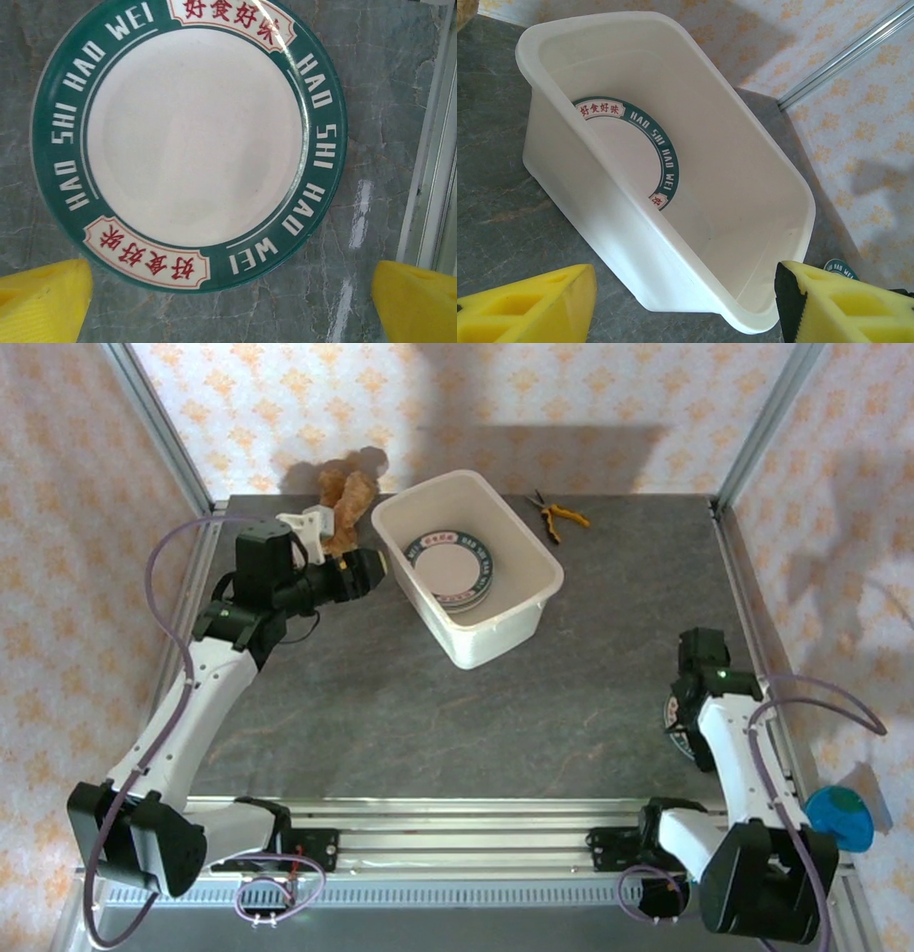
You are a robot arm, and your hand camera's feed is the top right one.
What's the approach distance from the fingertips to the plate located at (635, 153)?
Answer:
12.2 in
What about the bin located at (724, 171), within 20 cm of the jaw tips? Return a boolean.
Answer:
False
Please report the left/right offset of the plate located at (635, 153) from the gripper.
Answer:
2.9 in left
